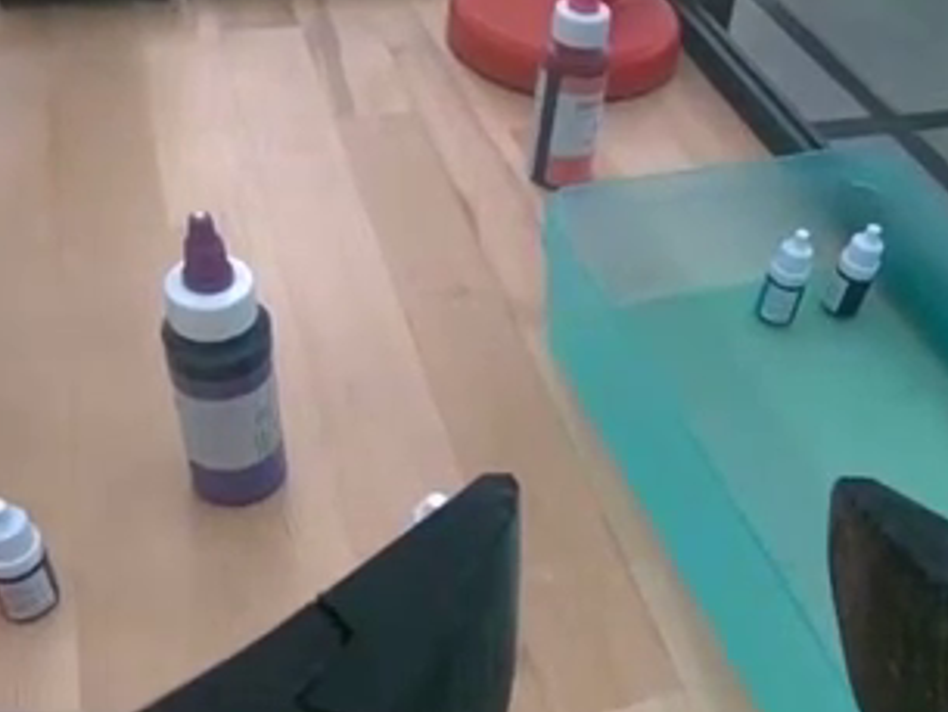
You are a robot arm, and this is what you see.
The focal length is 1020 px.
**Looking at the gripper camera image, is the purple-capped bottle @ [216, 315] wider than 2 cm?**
yes

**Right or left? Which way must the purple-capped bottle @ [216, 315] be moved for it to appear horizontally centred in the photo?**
right

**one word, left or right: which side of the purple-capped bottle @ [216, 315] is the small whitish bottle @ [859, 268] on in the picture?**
right

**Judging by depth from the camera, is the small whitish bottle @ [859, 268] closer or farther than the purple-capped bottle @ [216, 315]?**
farther

